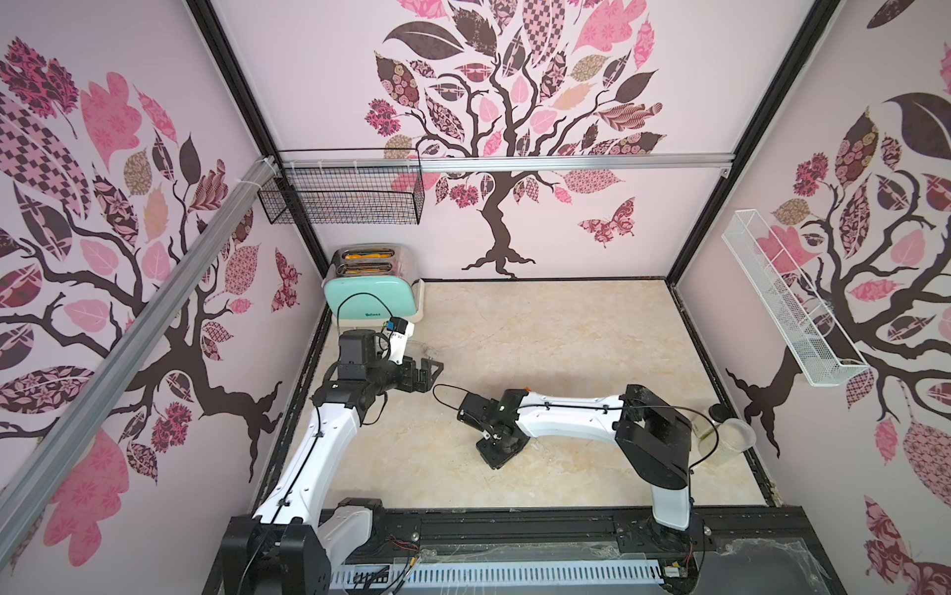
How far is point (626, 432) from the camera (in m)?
0.471
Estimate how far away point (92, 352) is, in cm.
51.2
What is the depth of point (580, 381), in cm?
98.8
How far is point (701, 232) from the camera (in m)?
1.094
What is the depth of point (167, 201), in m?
0.630
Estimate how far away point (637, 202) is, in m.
1.061
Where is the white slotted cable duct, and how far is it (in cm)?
(645, 573), 71.3 cm
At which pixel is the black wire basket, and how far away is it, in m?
(386, 183), 0.950 m
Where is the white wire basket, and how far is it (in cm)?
(820, 344), 67.3 cm
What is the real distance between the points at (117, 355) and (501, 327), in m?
0.830
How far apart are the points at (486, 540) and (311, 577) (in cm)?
44.4
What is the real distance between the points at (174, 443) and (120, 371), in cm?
20.3
